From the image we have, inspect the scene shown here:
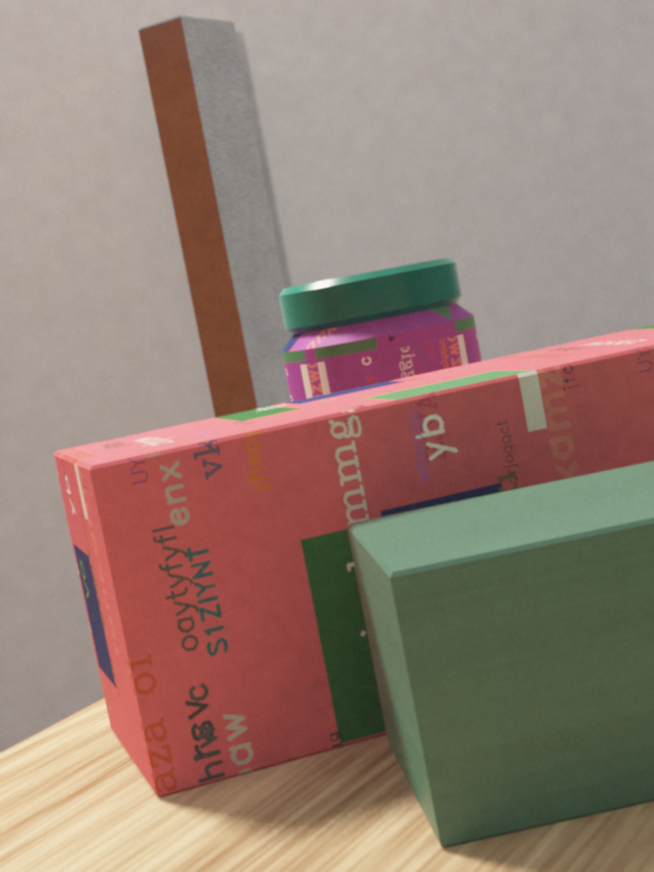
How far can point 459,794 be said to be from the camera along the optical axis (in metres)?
0.264

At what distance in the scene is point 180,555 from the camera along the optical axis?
32.3cm

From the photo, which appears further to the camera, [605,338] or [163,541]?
[605,338]

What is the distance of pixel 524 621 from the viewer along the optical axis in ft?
0.864

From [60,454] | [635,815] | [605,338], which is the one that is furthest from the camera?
[605,338]

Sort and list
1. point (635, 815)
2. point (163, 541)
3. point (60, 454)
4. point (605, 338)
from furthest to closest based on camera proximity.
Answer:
point (605, 338) > point (60, 454) > point (163, 541) > point (635, 815)

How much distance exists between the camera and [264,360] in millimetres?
2693

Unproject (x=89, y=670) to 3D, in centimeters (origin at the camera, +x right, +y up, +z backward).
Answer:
(-44.2, -43.7, -284.8)

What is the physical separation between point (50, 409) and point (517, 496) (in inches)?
100.43

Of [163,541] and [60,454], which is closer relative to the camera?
[163,541]

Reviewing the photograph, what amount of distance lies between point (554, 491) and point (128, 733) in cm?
11.5

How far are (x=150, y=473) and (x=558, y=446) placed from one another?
94 mm

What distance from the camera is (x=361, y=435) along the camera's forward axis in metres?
0.334

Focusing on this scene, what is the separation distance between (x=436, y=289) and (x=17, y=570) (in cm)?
242.7

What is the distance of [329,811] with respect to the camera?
0.972 feet

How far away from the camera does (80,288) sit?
2805 millimetres

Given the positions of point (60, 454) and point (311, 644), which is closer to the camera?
point (311, 644)

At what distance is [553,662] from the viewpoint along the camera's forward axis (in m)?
0.264

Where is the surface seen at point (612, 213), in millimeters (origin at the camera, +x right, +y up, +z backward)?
(560, 436, -2993)

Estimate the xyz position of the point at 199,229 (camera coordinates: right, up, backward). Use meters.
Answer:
(-0.221, 0.358, -2.650)

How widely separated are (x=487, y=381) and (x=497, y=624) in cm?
9.1

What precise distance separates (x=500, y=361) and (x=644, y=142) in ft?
8.927

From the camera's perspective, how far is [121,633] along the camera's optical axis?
324 millimetres
